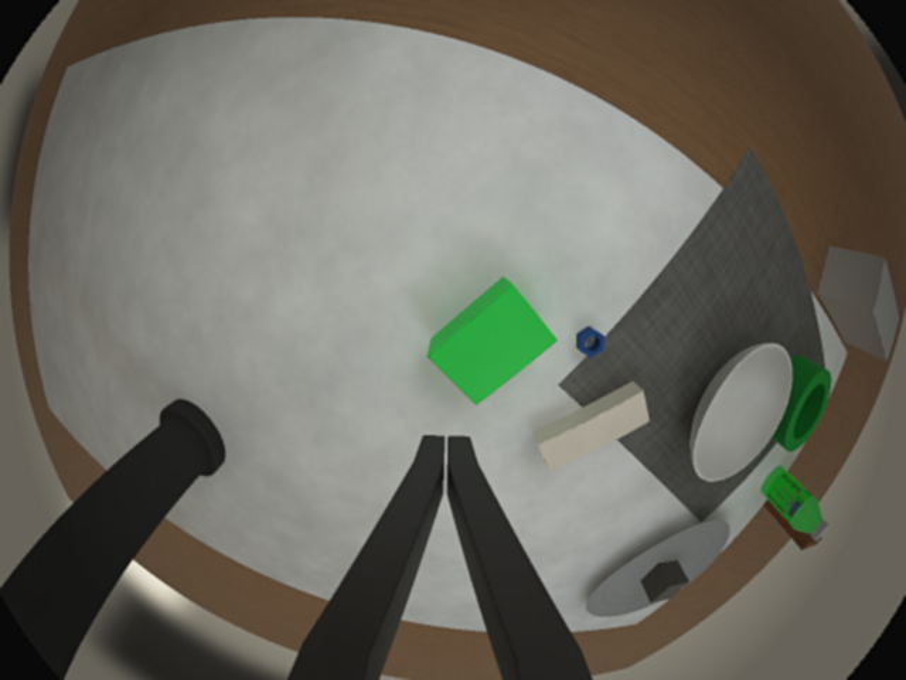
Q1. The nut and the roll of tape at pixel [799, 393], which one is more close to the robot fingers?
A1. The nut.

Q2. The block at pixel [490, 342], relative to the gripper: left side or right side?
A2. Right.

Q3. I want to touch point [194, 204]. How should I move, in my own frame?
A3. Left by 8.5 in, up by 5.2 in, forward by 4.5 in.

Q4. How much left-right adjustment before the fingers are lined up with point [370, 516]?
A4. Left by 3.2 in.

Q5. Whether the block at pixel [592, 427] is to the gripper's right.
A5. Yep.

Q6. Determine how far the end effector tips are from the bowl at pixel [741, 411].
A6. 13.7 in.

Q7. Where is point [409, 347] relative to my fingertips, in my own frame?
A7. Left by 1.1 in, up by 0.3 in, forward by 4.6 in.

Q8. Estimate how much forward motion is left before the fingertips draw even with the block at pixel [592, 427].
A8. 3.8 in.

